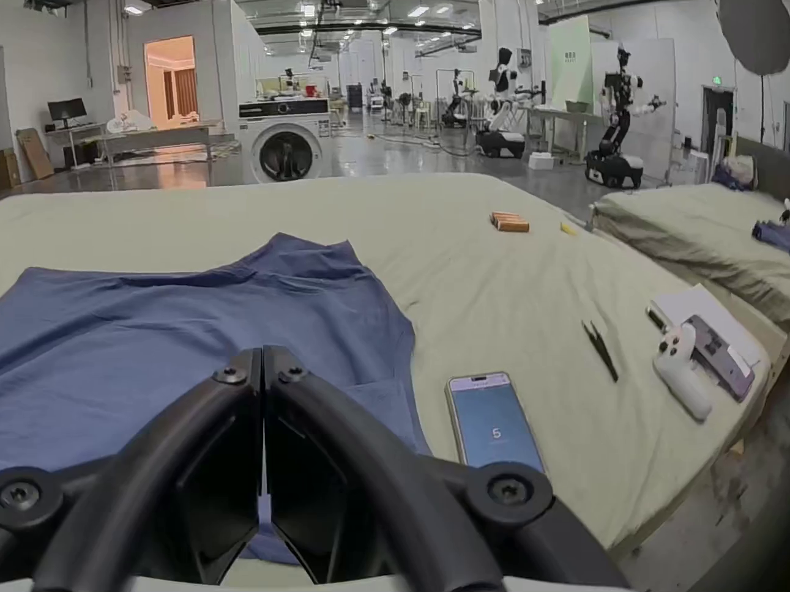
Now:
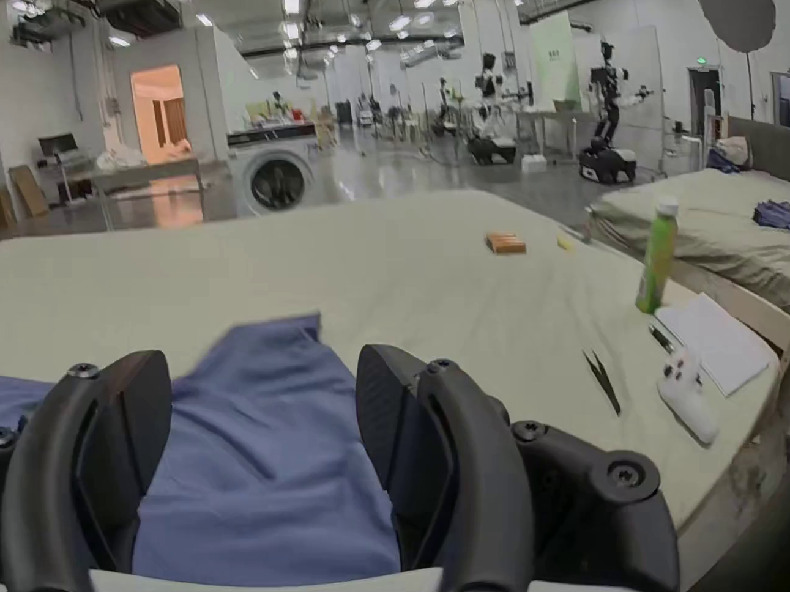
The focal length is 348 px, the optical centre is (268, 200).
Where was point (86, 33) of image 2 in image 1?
[102, 0]
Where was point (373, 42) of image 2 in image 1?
[390, 28]
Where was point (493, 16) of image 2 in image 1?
[513, 12]
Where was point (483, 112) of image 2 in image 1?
[495, 105]
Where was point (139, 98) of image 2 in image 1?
[151, 67]
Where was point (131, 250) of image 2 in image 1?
[142, 206]
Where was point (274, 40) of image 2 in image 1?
[290, 18]
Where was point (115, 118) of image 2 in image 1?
[126, 86]
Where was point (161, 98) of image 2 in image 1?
[173, 68]
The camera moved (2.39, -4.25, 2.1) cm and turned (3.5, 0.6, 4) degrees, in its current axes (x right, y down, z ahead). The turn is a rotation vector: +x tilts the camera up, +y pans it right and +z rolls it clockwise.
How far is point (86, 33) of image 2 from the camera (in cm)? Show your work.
Same point in image 1: (102, 0)
Lens distortion: too large to triangulate
Depth by eye ≈ 605.8 cm
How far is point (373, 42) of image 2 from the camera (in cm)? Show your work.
Same point in image 1: (390, 28)
Lens distortion: too large to triangulate
Depth by eye ≈ 783.4 cm
